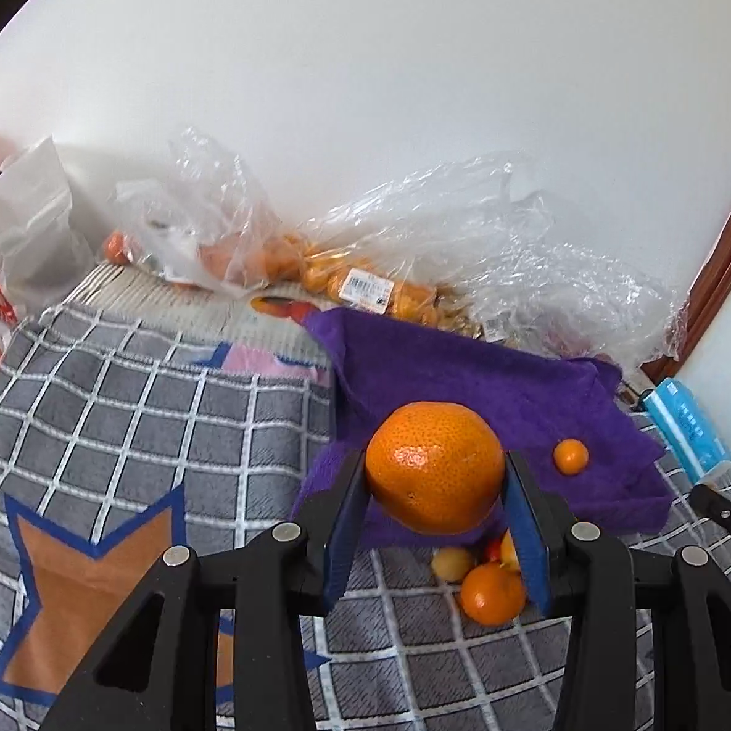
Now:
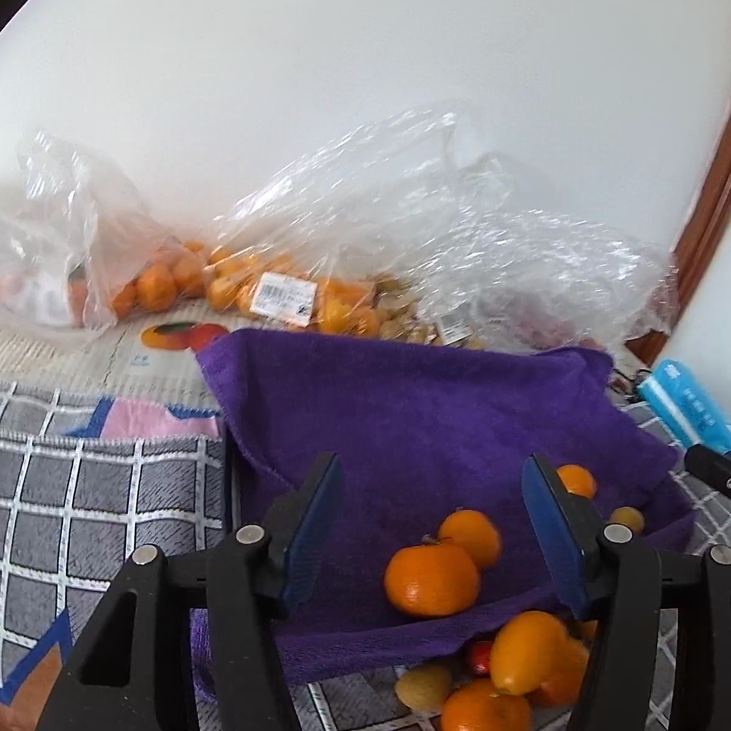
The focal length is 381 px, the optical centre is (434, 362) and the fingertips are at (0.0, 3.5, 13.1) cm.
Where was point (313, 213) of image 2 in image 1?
[396, 227]
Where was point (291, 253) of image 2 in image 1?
[374, 256]
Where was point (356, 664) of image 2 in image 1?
[406, 541]
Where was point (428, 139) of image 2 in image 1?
[490, 181]
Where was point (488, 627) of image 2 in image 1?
[500, 527]
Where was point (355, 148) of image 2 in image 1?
[434, 182]
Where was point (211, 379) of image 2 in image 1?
[320, 336]
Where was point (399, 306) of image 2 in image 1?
[454, 308]
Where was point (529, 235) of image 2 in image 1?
[561, 264]
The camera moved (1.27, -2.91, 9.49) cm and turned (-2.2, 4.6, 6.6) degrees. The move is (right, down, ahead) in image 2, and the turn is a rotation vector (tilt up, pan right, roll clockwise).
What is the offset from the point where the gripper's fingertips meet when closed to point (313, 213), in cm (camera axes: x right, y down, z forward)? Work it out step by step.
Match in image 1: (396, 227)
Lens distortion: too large to triangulate
Depth ≈ 30.7 cm
Right of the camera ≈ -10.7 cm
Down from the camera ≈ -13.2 cm
From the fingertips = (right, down, depth) - fingertips = (-10.7, -13.2, 30.7) - (0.0, 3.5, 13.1) = (-10.7, -16.7, 17.6) cm
Would the fingertips close on that exact spot? no
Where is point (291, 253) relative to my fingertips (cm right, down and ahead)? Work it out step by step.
Match in image 1: (374, 256)
Lens distortion: too large to triangulate
Depth ≈ 31.0 cm
Right of the camera ≈ -12.7 cm
Down from the camera ≈ -9.6 cm
From the fingertips = (right, down, depth) - fingertips = (-12.7, -9.6, 31.0) - (0.0, 3.5, 13.1) = (-12.7, -13.1, 17.9) cm
Would the fingertips close on that exact spot? no
